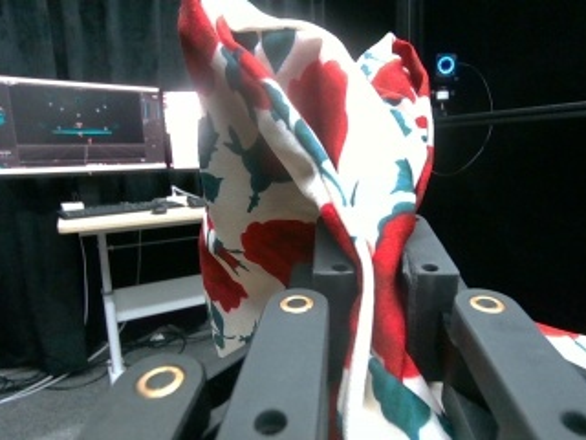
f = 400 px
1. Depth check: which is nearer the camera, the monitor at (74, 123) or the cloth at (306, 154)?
The cloth
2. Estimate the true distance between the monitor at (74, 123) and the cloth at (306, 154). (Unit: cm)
171.6 centimeters
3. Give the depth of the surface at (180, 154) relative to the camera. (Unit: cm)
179.5 centimeters
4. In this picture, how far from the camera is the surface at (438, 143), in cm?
141.0 centimeters
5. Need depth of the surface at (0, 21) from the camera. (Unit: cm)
158.5 centimeters
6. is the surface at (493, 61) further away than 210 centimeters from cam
No
